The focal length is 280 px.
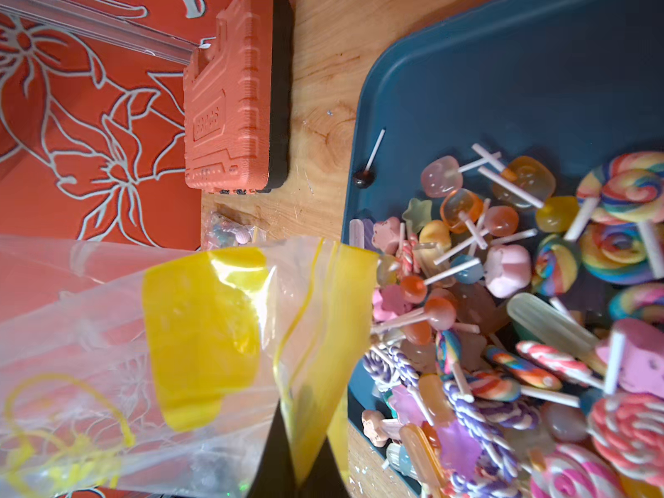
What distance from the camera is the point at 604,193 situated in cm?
12.0

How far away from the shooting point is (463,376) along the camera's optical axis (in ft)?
0.434

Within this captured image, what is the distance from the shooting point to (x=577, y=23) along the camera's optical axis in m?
0.132

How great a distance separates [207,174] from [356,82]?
0.234 meters

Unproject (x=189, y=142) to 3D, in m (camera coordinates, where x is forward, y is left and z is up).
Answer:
(0.433, 0.239, 0.166)

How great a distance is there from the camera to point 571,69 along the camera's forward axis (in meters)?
0.134

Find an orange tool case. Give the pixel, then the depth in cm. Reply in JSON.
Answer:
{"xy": [228, 108], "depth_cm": 30.1}

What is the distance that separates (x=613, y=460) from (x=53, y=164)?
733mm

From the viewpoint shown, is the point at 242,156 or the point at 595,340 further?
the point at 242,156

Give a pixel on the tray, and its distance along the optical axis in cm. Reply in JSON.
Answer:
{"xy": [513, 86], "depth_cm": 15.0}

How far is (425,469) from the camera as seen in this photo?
15.3 cm

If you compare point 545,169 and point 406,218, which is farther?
point 406,218

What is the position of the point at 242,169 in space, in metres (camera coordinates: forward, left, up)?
(0.282, 0.095, 0.078)

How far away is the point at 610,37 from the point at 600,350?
11.5cm

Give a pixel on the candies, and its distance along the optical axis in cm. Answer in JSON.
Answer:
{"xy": [554, 345], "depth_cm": 12.4}

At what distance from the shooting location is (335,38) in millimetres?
248

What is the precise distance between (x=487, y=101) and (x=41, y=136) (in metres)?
0.676

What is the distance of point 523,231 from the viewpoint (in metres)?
0.142

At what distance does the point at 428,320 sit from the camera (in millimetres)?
152

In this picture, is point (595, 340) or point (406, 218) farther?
point (406, 218)
